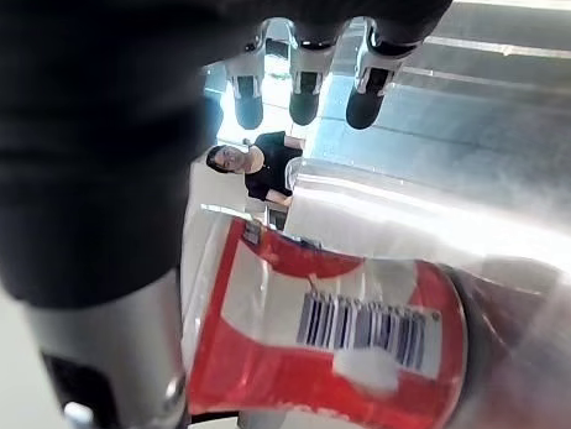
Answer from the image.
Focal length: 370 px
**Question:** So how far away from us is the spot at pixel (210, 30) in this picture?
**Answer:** approximately 0.052 m

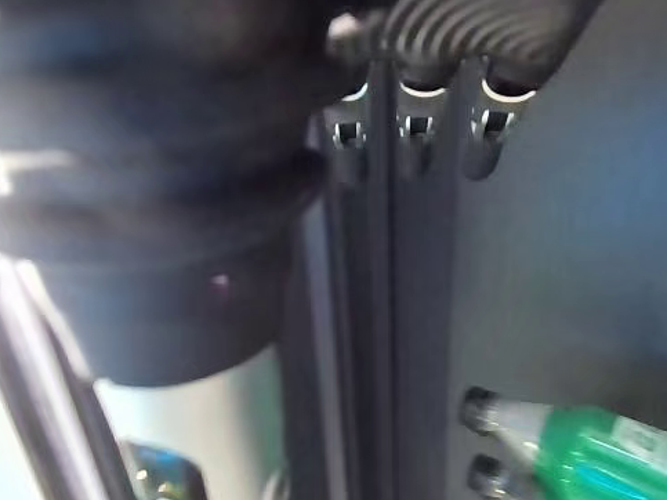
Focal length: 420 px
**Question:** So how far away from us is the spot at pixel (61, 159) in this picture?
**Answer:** approximately 0.046 m

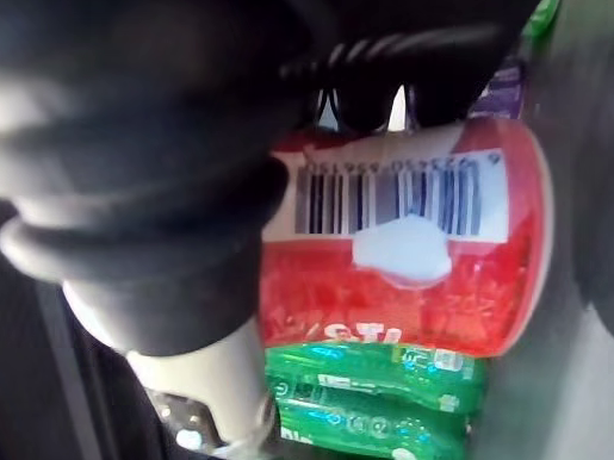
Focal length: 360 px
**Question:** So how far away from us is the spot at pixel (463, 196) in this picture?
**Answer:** approximately 0.082 m

